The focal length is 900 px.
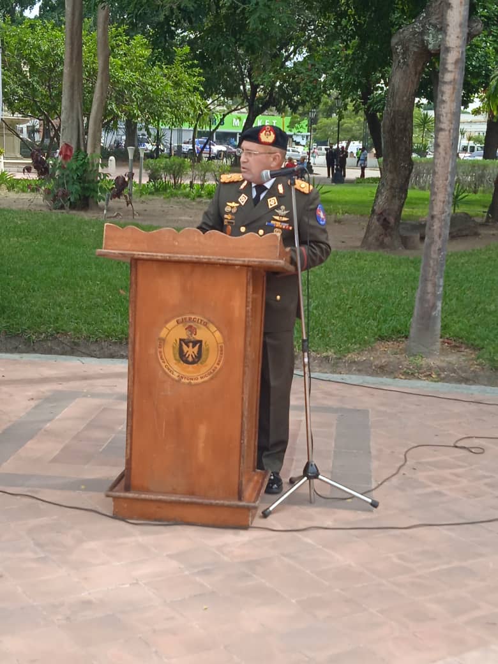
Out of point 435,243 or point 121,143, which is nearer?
point 435,243

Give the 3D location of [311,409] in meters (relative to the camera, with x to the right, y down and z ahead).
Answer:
(0.47, 0.58, 6.74)

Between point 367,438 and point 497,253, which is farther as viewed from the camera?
point 497,253

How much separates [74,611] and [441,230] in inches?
214

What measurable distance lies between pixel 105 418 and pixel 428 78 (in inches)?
641

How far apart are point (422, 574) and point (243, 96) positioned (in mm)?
48491

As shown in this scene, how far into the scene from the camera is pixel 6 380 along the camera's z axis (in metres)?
7.17

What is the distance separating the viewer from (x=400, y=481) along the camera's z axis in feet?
17.4

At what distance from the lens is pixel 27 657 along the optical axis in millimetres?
3174

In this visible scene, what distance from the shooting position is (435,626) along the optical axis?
3525mm

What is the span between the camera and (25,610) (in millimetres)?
3521

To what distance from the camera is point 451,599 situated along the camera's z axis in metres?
3.78

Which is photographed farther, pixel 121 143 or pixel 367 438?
pixel 121 143

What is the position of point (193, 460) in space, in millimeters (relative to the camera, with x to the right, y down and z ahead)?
(-269, 625, 4367)

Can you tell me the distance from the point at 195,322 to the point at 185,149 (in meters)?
70.2

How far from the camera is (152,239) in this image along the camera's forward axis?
411 centimetres

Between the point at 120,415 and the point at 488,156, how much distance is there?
84.6 ft

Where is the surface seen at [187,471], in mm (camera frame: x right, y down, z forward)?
(-301, 681, 4387)

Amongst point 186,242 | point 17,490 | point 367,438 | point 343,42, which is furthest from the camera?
point 343,42

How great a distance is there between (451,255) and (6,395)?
8.47 meters

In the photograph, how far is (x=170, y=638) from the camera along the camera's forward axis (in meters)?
3.34

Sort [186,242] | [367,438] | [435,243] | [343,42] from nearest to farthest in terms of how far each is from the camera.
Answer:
[186,242]
[367,438]
[435,243]
[343,42]

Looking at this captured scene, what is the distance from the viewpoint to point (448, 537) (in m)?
4.47
